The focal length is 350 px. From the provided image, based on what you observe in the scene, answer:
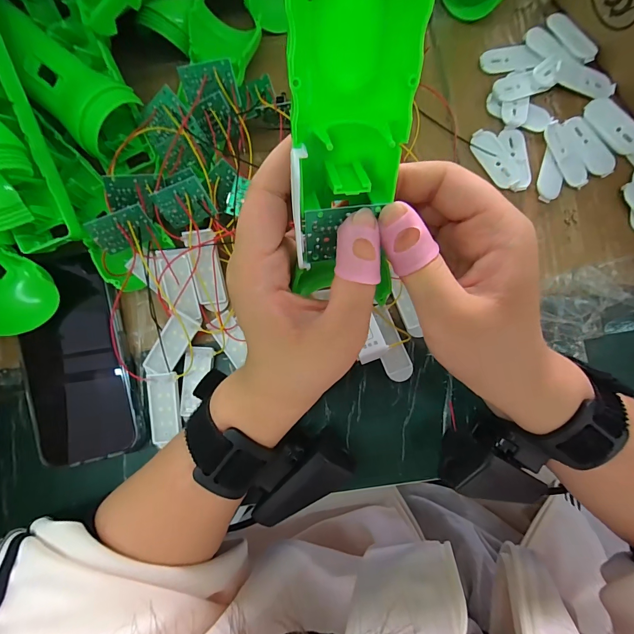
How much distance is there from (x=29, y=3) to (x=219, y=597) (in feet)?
1.35

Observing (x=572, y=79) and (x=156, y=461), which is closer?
(x=156, y=461)

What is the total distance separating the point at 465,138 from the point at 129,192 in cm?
24.5

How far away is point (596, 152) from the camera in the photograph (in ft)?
0.84

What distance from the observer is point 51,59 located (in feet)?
0.80

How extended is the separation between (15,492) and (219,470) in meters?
0.20

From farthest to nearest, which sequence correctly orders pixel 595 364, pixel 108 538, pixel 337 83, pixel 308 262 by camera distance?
1. pixel 595 364
2. pixel 108 538
3. pixel 308 262
4. pixel 337 83

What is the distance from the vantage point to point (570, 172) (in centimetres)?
25.5

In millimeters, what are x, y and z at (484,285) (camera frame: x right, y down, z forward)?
(71, -13, 143)

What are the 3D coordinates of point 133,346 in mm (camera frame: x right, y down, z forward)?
(-137, 24, 267)

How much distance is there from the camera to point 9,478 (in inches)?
10.35

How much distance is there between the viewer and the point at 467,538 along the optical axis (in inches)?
12.24

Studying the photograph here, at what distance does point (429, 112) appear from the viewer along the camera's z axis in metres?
0.28

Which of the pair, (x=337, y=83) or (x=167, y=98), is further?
(x=167, y=98)

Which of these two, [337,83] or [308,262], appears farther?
[308,262]

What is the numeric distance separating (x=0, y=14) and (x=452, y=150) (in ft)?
1.01

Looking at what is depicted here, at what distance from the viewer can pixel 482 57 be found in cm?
27.6

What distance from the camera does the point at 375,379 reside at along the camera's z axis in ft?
0.84

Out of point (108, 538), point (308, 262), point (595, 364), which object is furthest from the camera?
point (595, 364)

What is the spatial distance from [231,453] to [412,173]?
0.16 metres

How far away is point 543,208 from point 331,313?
0.21 m

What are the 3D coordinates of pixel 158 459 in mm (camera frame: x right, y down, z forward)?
(-94, 87, 208)

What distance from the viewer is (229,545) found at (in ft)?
0.80
